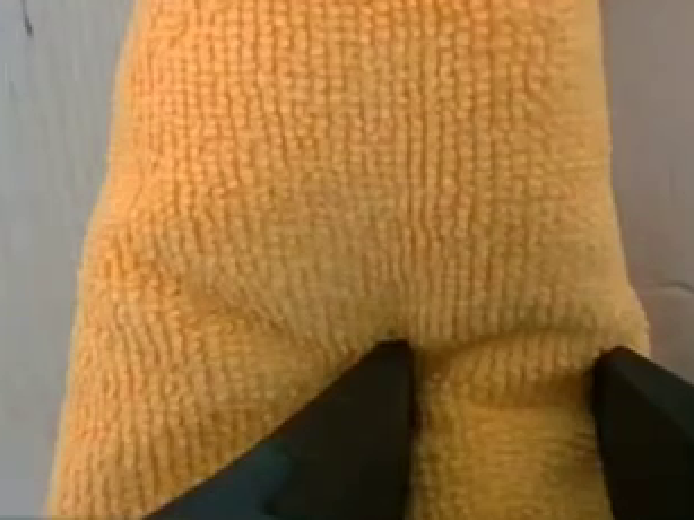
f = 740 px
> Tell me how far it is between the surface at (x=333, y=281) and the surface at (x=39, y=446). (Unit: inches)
Straight line: 2.7 inches.
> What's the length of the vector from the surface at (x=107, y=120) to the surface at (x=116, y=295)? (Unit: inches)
1.8 inches or so.
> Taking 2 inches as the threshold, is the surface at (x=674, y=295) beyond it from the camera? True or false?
True.
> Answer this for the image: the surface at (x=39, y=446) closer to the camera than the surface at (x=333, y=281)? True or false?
False.
